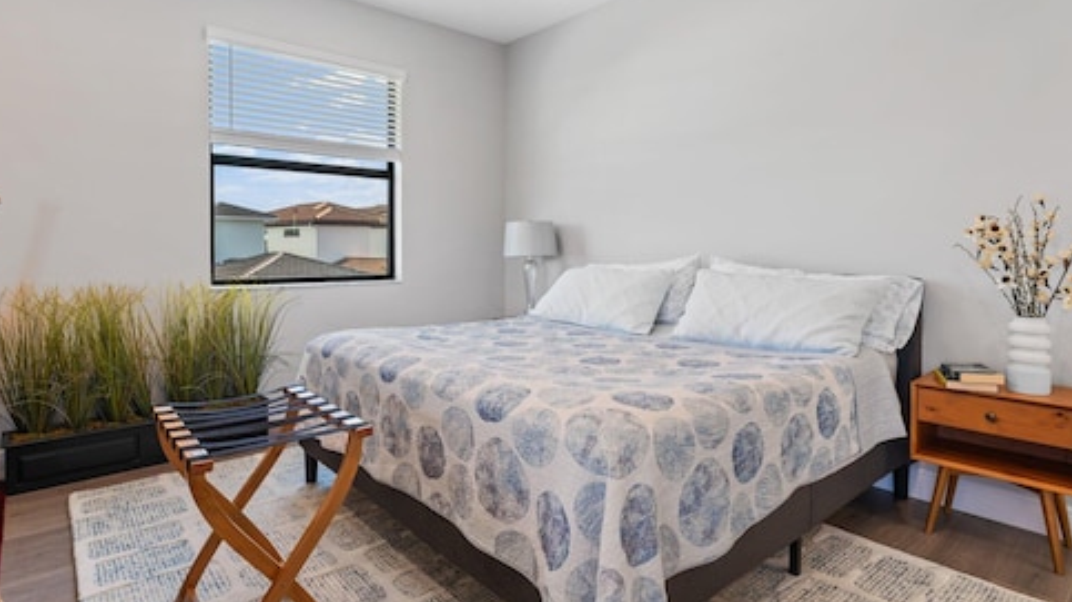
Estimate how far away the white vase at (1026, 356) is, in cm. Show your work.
Edge pixels: (1029, 317), (1028, 395)
True span ≈ 27.5 cm
Apparent span = sqrt((1029 - 1028)^2 + (395 - 317)^2) = 78 px
Focal length ≈ 600 px
Distance = focal length * true span / apparent span = 600 * 27.5 / 78 = 211.5 cm
